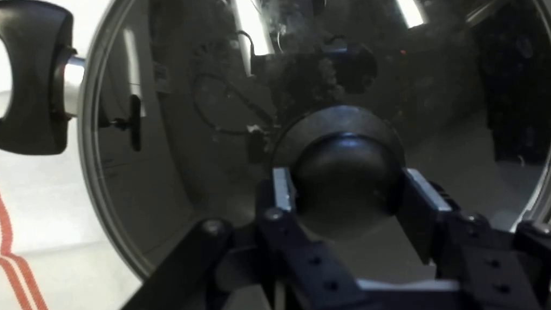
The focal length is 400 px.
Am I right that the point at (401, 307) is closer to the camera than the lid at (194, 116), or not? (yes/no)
Yes
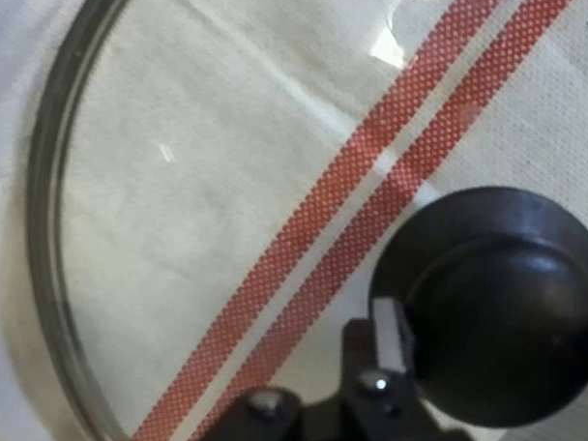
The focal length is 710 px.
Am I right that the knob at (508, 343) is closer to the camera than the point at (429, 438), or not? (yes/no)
No
